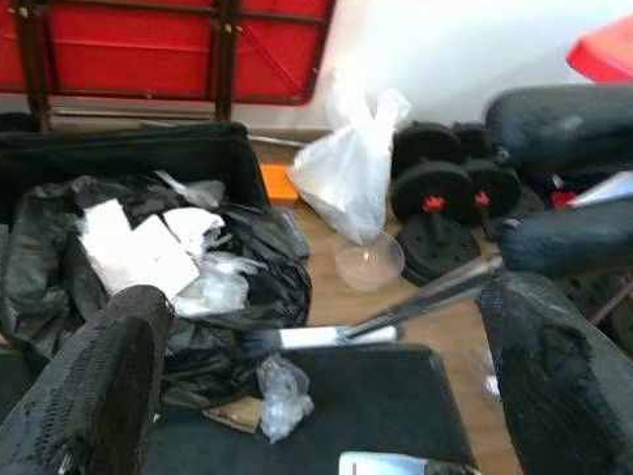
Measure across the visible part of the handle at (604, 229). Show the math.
Physical size ≈ 1.5 cm
Endpoints: (603, 202), (606, 270)
Size in the image = √((606 - 603)² + (270 - 202)²) = 68 px
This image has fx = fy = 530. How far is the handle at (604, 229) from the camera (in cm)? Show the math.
Distance from the camera = focal length × physical size / size in the image = 530 × 1.5 / 68 = 11.7 cm
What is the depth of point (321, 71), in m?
1.204
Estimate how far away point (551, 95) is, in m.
0.137
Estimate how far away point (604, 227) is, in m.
0.113
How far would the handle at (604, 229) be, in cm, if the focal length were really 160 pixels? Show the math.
Distance from the camera = focal length × physical size / size in the image = 160 × 1.5 / 68 = 3.5 cm
